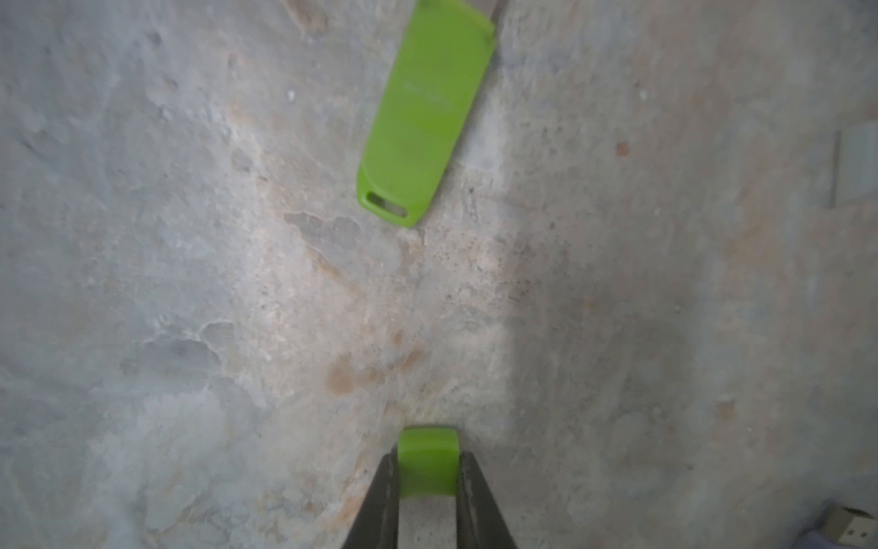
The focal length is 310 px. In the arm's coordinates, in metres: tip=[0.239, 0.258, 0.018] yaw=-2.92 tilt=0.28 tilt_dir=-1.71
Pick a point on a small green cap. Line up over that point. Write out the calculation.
Small green cap: at (428, 449)
Going straight down, the gripper lands at: (428, 466)
Gap right in the picture ≈ 0.000 m
Gap up in the picture ≈ 0.010 m
Picture right, in the arm's axes = (cos(yaw), sin(yaw)) = (cos(-2.92), sin(-2.92)) = (-0.976, -0.220)
Picture up, in the arm's axes = (-sin(yaw), cos(yaw)) = (0.220, -0.976)
Move = gap right × picture right + gap up × picture up = 0.000 × (-0.976, -0.220) + 0.010 × (0.220, -0.976) = (0.002, -0.010) m
New position = tip + move = (0.239, 0.258) + (0.002, -0.010) = (0.241, 0.248) m
Length of the move = √(0.002² + (-0.010)²) = 0.010 m
Lined up already (within 0.02 m)? 0.010 < 0.02, so yes
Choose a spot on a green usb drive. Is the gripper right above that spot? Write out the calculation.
Green usb drive: at (426, 108)
Going straight down, the gripper lands at: (428, 466)
Gap right in the picture ≈ -0.002 m
Gap up in the picture ≈ 0.093 m
Picture right, in the arm's axes = (cos(yaw), sin(yaw)) = (cos(-2.92), sin(-2.92)) = (-0.976, -0.220)
Picture up, in the arm's axes = (-sin(yaw), cos(yaw)) = (0.220, -0.976)
Move = gap right × picture right + gap up × picture up = -0.002 × (-0.976, -0.220) + 0.093 × (0.220, -0.976) = (0.022, -0.090) m
New position = tip + move = (0.239, 0.258) + (0.022, -0.090) = (0.261, 0.168) m
Length of the move = √(0.022² + (-0.090)²) = 0.093 m
Lined up (within 0.02 m)? 0.093 ≥ 0.02, so no
